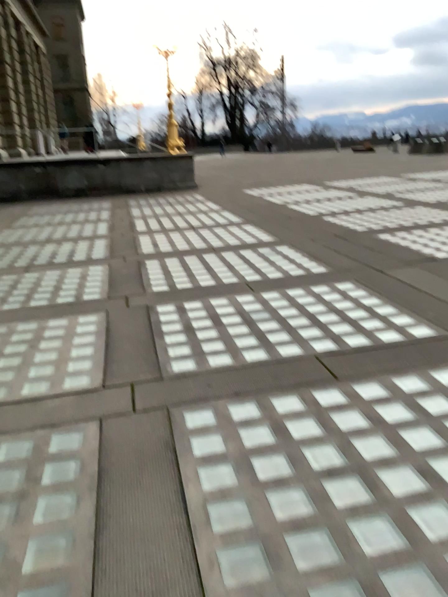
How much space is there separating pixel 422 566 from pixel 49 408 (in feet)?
7.09

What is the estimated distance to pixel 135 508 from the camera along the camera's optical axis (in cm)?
219

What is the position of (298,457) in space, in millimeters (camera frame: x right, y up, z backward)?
(359, -783, -2363)

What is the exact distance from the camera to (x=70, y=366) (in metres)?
3.79

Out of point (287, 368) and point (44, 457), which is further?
point (287, 368)

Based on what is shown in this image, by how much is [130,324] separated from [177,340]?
479 mm

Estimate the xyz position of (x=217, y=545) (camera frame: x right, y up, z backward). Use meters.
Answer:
(-0.02, -1.00, -1.97)

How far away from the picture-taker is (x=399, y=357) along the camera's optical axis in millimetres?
3592

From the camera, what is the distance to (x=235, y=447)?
2529 millimetres

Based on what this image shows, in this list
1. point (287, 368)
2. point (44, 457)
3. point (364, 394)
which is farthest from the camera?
point (287, 368)

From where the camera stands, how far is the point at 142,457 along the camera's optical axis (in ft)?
8.36

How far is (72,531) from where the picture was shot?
205 centimetres

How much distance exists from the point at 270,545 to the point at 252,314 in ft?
8.29

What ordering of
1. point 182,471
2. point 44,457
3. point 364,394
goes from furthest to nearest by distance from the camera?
1. point 364,394
2. point 44,457
3. point 182,471

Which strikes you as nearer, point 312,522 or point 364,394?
point 312,522

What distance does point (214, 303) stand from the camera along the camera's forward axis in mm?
4594

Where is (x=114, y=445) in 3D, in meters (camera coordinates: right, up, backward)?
(-0.58, -0.83, -2.68)

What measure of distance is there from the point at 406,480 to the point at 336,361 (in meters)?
1.21

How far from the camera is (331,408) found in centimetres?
291

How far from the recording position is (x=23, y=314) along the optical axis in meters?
4.62

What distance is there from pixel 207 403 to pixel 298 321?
144cm

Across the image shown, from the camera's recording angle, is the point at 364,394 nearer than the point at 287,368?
Yes

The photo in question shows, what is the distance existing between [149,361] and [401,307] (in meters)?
2.46
